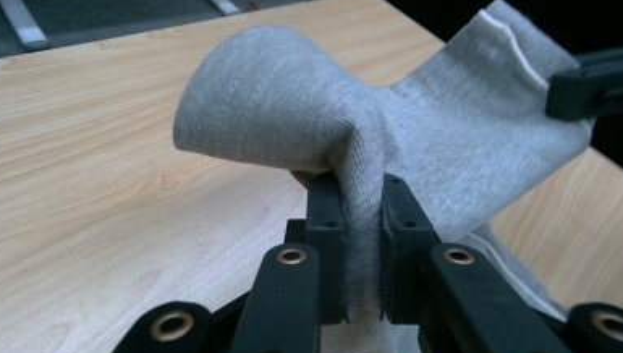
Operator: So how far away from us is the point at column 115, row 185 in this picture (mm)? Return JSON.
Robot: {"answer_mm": 247}
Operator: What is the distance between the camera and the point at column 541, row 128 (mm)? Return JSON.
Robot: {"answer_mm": 167}
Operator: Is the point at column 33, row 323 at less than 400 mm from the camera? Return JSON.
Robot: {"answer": true}
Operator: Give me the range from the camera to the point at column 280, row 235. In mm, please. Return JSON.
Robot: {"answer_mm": 250}
